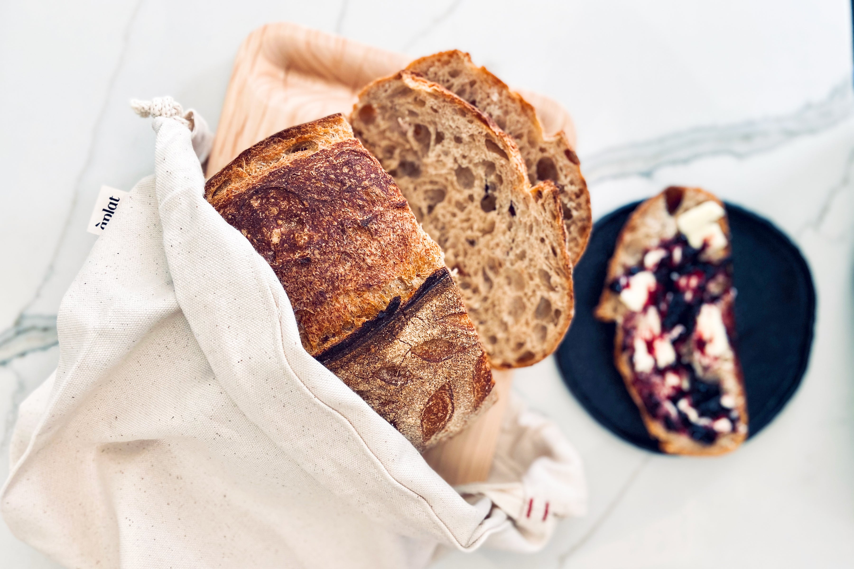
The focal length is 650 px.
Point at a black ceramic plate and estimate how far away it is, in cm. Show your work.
Location: (755, 325)
Edge pixels: (558, 358), (814, 299)
Apparent size = sqrt((814 - 558)^2 + (358 - 299)^2) = 263 px
Actual size: about 16.4 cm
Depth = focal length * actual size / apparent size = 650 * 16.4 / 263 = 40.5 cm
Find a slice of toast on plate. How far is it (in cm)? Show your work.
Location: (678, 322)
Edge pixels: (663, 192), (693, 453)
Apparent size = sqrt((693 - 663)^2 + (453 - 192)^2) = 263 px
Actual size: about 15.9 cm
Depth = focal length * actual size / apparent size = 650 * 15.9 / 263 = 39.3 cm
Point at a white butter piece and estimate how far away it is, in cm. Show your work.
Location: (712, 330)
Edge pixels: (706, 304), (718, 356)
Apparent size = sqrt((718 - 706)^2 + (356 - 304)^2) = 53 px
Actual size: about 3.2 cm
Depth = focal length * actual size / apparent size = 650 * 3.2 / 53 = 39.2 cm
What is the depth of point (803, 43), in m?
0.43
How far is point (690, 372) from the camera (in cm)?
39.7
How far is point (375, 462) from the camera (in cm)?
28.6
